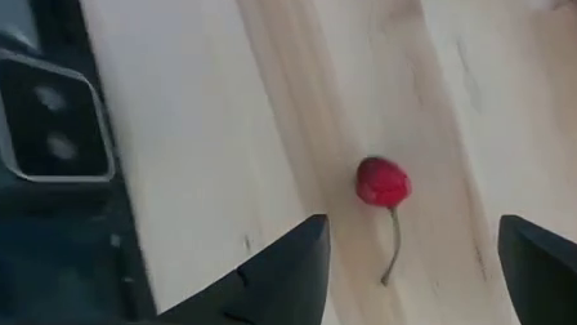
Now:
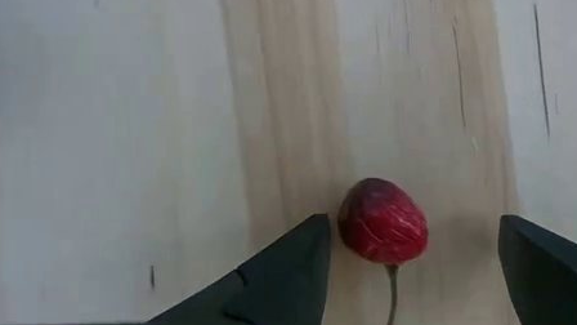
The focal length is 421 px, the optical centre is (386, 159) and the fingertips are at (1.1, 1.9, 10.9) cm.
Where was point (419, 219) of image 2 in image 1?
[403, 175]
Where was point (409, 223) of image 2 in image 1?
[397, 178]
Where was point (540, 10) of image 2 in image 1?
[461, 34]
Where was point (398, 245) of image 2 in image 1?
[392, 191]
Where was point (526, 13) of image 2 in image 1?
[452, 38]
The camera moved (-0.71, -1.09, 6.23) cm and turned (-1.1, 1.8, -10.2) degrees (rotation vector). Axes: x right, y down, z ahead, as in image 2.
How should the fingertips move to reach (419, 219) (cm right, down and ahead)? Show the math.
Match in image 1: (403, 175)
Lens distortion: small
Corrected for the turn = (403, 175) rotated by (1.1, -1.8, 10.2) degrees = (387, 169)
Parallax in y = 169 - 219 = -50 px
Pixels from centre = 169 - 159 = 10 px
Depth = (focal length * move down - pixels from centre * move ahead) / parallax = (421 * (-1.09) - 10 * 6.23) / (-50) = (-458.89 - 62.3) / (-50) = -521.19 / (-50) = 10.4 cm
Right of the camera = (x - centre x) * depth / focal length = (419 - 386) * 10.4 / 421 = 0.8 cm
Down from the camera = (y - centre y) * depth / focal length = (219 - 159) * 10.4 / 421 = 1.5 cm
From the fingertips = (right, down, depth) - fingertips = (0.8, 1.5, 10.4) - (1.1, 1.9, 10.9) = (-0.3, -0.4, -0.5) cm
Is that point where the fingertips would close? yes
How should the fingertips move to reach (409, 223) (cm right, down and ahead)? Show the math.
Match in image 1: (397, 178)
Lens distortion: small
Corrected for the turn = (397, 178) rotated by (1.1, -1.8, 10.2) degrees = (381, 170)
Parallax in y = 170 - 223 = -53 px
Pixels from centre = 170 - 159 = 11 px
Depth = (focal length * move down - pixels from centre * move ahead) / parallax = (421 * (-1.09) - 11 * 6.23) / (-53) = (-458.89 - 68.53) / (-53) = -527.42 / (-53) = 10.0 cm
Right of the camera = (x - centre x) * depth / focal length = (409 - 386) * 10.0 / 421 = 0.5 cm
Down from the camera = (y - centre y) * depth / focal length = (223 - 159) * 10.0 / 421 = 1.5 cm
From the fingertips = (right, down, depth) - fingertips = (0.5, 1.5, 10.0) - (1.1, 1.9, 10.9) = (-0.6, -0.4, -0.9) cm
Is that point where the fingertips would close? yes
